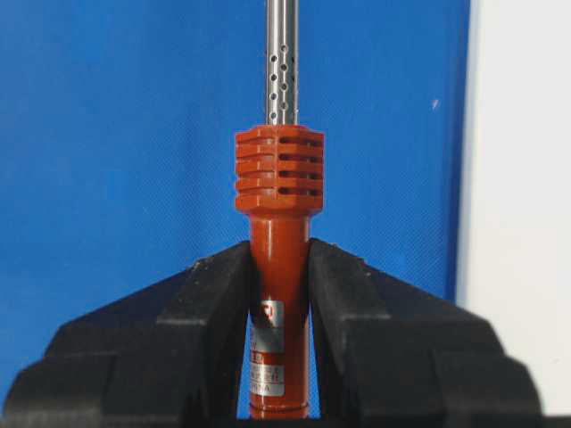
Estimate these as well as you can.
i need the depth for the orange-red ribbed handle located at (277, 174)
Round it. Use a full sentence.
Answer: In camera coordinates, the orange-red ribbed handle located at (277, 174) has a depth of 15 cm.
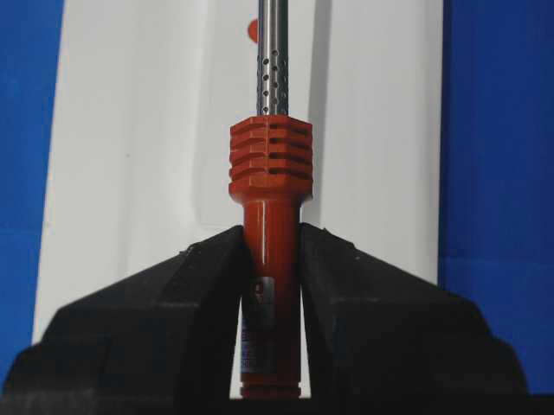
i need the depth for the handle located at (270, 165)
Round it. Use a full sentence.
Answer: In camera coordinates, the handle located at (270, 165) has a depth of 15 cm.
